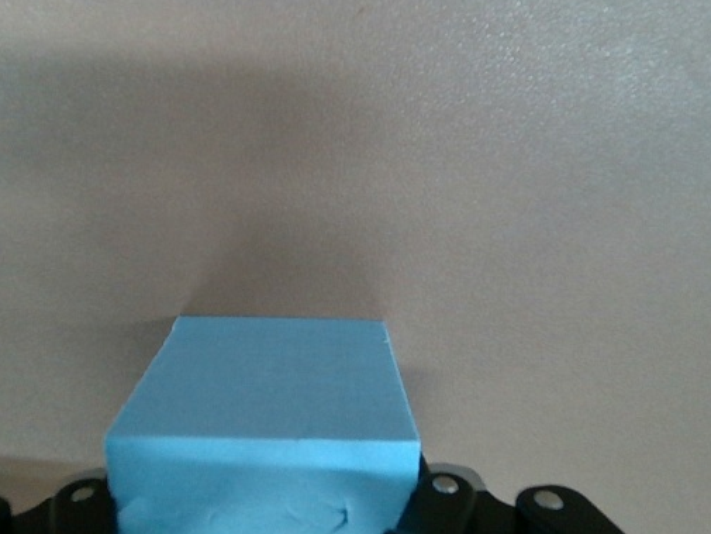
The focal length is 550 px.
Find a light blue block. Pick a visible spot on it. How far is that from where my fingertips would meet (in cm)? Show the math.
Where the fingertips would meet: pixel (277, 431), depth ≈ 16.4 cm
Light blue block: pixel (263, 438), depth ≈ 10.2 cm
Ahead = object depth - fingertip depth = 10.2 - 16.4 = -6.2 cm
Right of the fingertips ≈ 0.2 cm
Down from the fingertips ≈ -2.1 cm
Total distance = sqrt(ahead^2 + right^2 + down^2) = sqrt((-6.2)^2 + 0.2^2 + (-2.1)^2) = 6.5 cm
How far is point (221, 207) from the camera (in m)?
0.150
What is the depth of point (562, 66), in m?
0.138
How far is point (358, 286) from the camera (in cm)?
15.6
